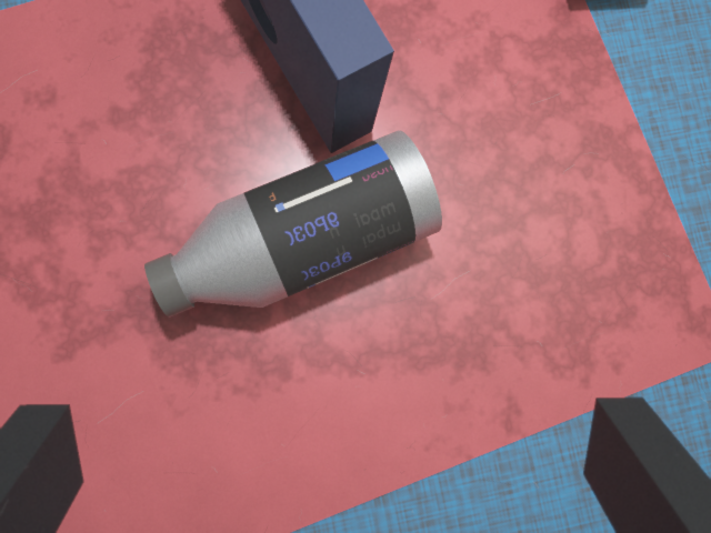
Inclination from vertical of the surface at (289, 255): 61 degrees
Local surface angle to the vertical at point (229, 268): 56 degrees
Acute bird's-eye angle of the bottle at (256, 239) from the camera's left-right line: 24 degrees
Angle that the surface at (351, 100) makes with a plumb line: 0 degrees
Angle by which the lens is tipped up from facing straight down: 9 degrees
